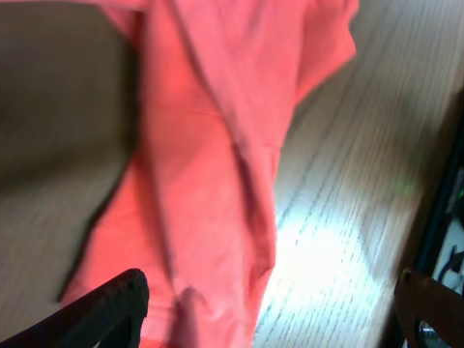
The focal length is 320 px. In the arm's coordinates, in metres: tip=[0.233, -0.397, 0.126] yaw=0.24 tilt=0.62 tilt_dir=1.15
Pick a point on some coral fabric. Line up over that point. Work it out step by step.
Coral fabric: at (238, 54)
Spot straight below the gripper: (200, 229)
Offset right in the picture ≈ 0.017 m
Offset up in the picture ≈ 0.107 m
Picture right, in the arm's axes = (cos(yaw), sin(yaw)) = (cos(0.24), sin(0.24)) = (0.971, 0.238)
Picture up, in the arm's axes = (-sin(yaw), cos(yaw)) = (-0.238, 0.971)
Move = offset right × picture right + offset up × picture up = 0.017 × (0.971, 0.238) + 0.107 × (-0.238, 0.971) = (-0.009, 0.108) m
Target = tip + move = (0.233, -0.397) + (-0.009, 0.108) = (0.224, -0.289) m
Distance to move = √((-0.009)² + 0.108²) = 0.108 m
Lined up before moving (within 0.02 m)? 0.108 ≥ 0.02, so no
